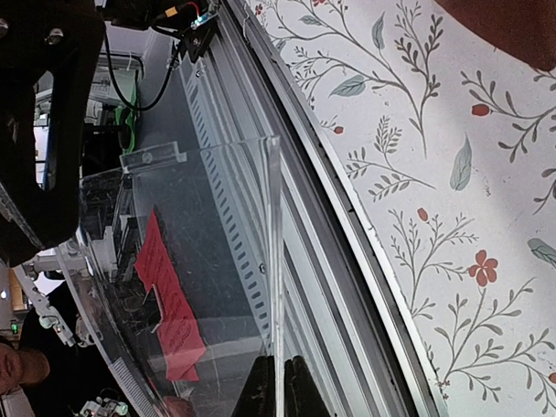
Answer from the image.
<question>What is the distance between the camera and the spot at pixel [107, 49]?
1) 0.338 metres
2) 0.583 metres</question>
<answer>2) 0.583 metres</answer>
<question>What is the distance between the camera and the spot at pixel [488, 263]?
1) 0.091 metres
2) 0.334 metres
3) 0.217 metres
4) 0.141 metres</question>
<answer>4) 0.141 metres</answer>
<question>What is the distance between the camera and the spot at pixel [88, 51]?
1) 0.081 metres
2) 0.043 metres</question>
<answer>1) 0.081 metres</answer>
